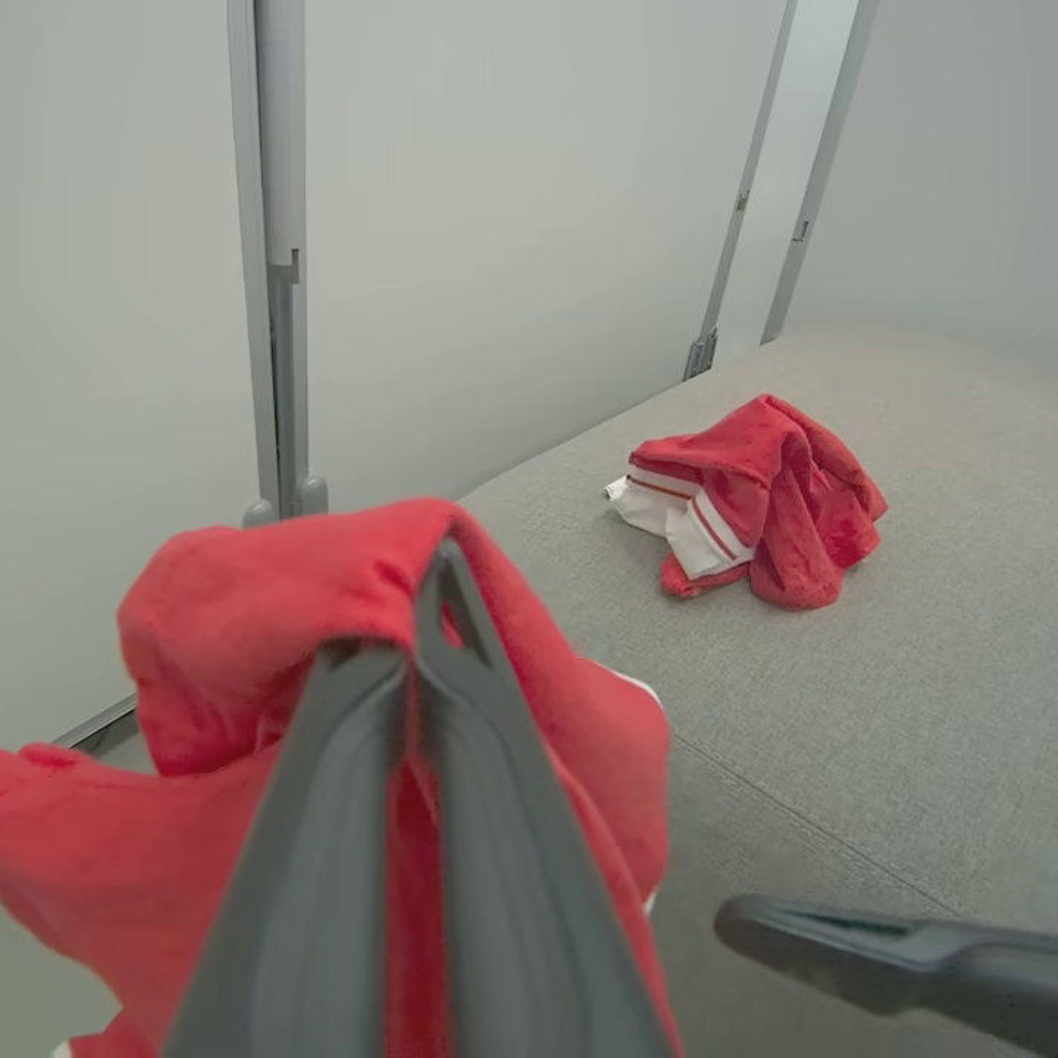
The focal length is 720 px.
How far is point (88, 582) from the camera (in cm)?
64.9
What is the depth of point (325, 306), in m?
0.733
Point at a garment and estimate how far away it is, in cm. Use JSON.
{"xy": [751, 490], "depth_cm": 42.2}
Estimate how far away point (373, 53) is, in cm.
65.0
